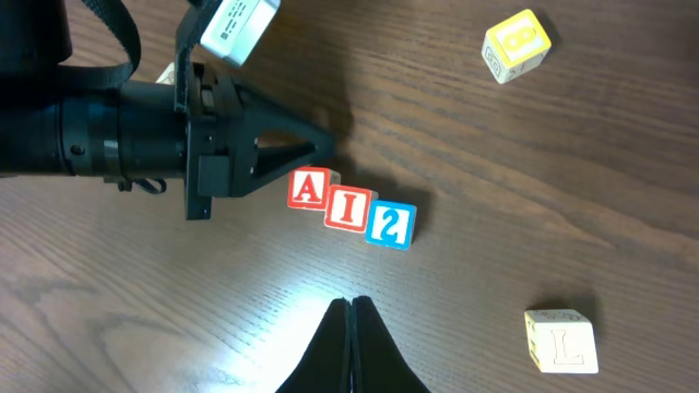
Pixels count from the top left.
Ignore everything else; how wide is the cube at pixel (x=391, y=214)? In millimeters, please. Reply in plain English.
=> The breadth of the cube at pixel (x=391, y=214) is about 30 millimeters.
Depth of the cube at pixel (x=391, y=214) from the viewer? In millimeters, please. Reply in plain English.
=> Relative to the camera, the cube at pixel (x=391, y=214) sits at a depth of 236 millimeters.
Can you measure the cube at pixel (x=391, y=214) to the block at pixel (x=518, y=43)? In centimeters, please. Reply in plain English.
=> The distance separating the cube at pixel (x=391, y=214) and the block at pixel (x=518, y=43) is roughly 13.5 centimeters.
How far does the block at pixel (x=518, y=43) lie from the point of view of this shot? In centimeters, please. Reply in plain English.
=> Looking through the camera, the block at pixel (x=518, y=43) is about 22.3 centimeters away.
